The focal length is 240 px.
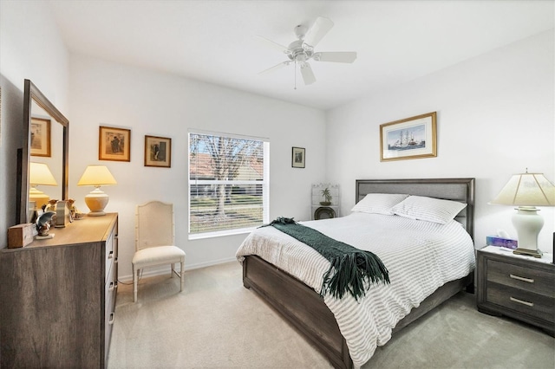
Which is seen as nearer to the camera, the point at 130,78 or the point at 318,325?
the point at 318,325

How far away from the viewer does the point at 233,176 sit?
3.85 metres

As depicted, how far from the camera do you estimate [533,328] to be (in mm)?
2020

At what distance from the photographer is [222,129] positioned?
143 inches

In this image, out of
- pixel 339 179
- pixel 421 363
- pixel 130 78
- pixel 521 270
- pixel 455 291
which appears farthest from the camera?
pixel 339 179

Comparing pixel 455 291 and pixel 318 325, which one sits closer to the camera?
pixel 318 325

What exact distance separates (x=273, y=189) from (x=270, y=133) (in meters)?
0.97

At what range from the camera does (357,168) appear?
165 inches

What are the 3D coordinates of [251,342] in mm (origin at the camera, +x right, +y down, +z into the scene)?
(-208, 1243, 1850)

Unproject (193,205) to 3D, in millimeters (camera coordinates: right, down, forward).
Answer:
(-1251, 318, 3520)

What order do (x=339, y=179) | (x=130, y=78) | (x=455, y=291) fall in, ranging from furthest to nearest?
(x=339, y=179) > (x=130, y=78) > (x=455, y=291)

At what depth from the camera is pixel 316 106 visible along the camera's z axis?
15.1 ft

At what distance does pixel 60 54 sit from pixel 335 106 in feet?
13.0

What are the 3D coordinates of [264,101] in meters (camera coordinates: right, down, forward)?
(-0.22, -1.42, 4.05)

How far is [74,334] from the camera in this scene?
1351 millimetres

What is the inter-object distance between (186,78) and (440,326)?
406 cm

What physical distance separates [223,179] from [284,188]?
113 centimetres

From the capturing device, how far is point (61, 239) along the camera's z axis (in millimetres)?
1452

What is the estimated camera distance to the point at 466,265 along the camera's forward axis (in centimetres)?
246

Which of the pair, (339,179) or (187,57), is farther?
(339,179)

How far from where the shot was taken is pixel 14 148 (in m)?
1.48

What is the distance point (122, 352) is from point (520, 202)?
3.49 m

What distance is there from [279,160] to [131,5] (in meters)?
2.80
